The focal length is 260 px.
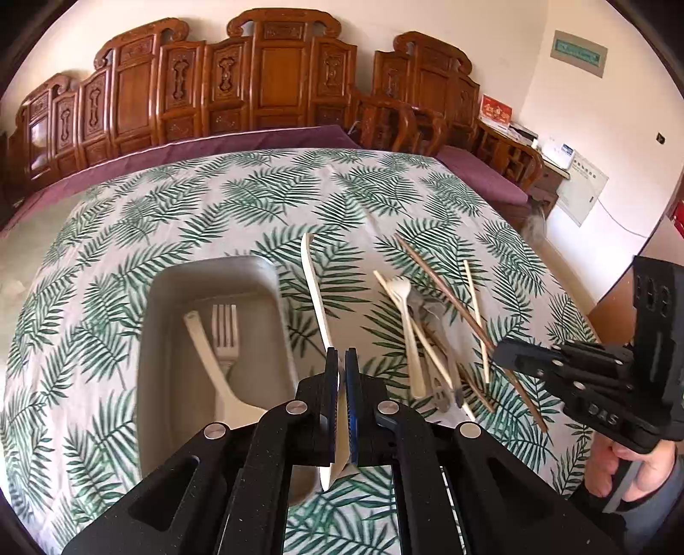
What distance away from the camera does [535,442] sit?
0.636 feet

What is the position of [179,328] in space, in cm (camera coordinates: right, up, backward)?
(-16.3, -3.8, -22.7)

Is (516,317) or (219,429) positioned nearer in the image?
(219,429)

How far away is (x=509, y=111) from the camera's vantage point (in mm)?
1175

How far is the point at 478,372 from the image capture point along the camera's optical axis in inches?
9.78

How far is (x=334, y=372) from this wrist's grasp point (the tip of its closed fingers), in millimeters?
30

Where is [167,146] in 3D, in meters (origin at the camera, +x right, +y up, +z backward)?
(-0.743, 0.618, -0.815)

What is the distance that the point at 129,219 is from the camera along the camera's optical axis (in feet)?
1.066

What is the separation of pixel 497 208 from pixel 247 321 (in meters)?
1.110

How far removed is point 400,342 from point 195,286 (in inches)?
8.51

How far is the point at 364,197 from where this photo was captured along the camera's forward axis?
1.454 feet

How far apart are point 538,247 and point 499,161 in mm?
748

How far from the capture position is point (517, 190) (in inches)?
38.37

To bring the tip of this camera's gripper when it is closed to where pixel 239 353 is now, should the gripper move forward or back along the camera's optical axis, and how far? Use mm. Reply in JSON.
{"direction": "forward", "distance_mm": 94}

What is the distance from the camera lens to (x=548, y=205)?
1.303 m

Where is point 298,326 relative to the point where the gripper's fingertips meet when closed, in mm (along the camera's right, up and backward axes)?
(-42, -1, -126)

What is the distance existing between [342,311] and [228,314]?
118mm

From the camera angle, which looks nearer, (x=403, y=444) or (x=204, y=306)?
(x=403, y=444)

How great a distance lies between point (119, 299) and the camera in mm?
233

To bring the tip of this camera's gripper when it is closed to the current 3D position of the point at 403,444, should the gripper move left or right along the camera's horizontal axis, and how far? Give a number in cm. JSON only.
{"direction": "right", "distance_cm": 1.7}

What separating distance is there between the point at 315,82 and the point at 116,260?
3.744ft

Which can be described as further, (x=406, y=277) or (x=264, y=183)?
(x=264, y=183)

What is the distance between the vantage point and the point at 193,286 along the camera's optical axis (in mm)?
232

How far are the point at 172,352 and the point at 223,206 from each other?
0.829ft

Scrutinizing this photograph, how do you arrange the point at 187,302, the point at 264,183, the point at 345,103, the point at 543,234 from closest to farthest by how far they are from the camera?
the point at 187,302, the point at 264,183, the point at 345,103, the point at 543,234

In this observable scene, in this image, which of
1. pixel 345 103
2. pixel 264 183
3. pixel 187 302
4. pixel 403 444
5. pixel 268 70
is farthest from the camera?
pixel 345 103

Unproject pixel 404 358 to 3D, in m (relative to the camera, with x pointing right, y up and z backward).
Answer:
(0.062, -0.068, -0.250)
